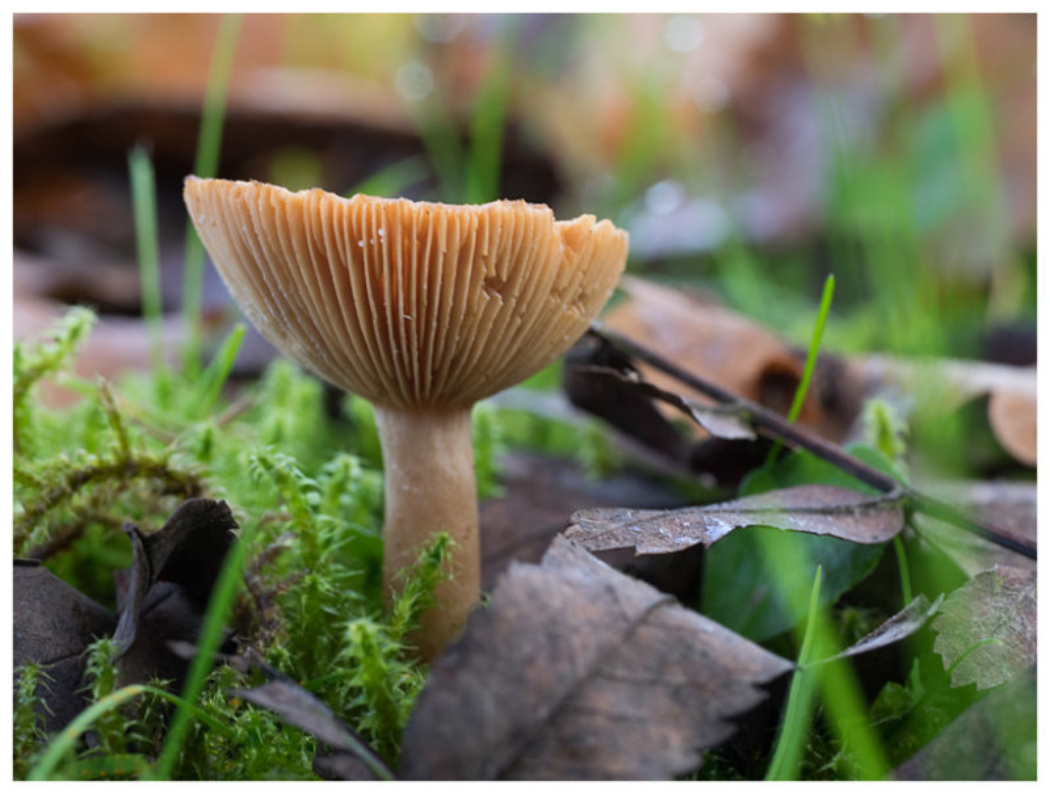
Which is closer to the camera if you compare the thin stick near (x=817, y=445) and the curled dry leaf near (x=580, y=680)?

the curled dry leaf

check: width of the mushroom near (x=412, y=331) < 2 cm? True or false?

false

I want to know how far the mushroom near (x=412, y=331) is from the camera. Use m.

about 0.136 m

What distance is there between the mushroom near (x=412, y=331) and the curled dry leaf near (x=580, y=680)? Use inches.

about 1.8 in

